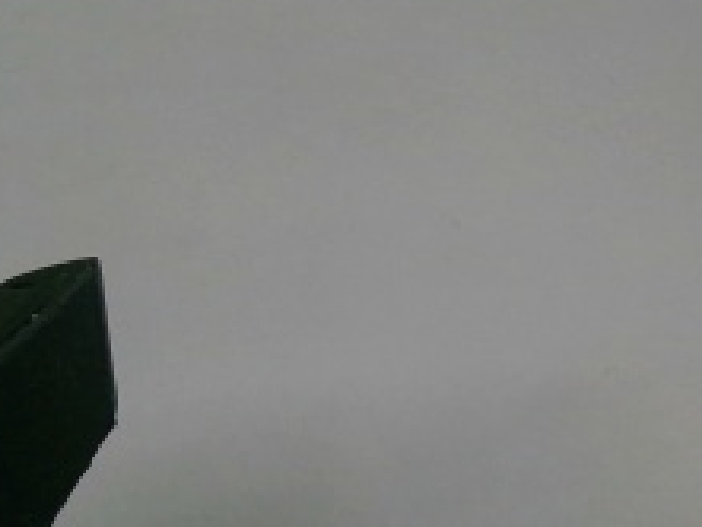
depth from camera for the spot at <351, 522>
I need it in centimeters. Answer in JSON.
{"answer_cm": 18.3}
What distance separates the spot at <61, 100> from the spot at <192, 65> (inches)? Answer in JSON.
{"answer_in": 2.3}
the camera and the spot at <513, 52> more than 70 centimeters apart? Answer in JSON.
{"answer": false}
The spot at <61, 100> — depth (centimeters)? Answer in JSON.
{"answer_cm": 28.4}
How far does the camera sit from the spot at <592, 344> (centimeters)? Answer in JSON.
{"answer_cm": 23.6}
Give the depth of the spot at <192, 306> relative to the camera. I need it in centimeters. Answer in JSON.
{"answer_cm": 22.4}
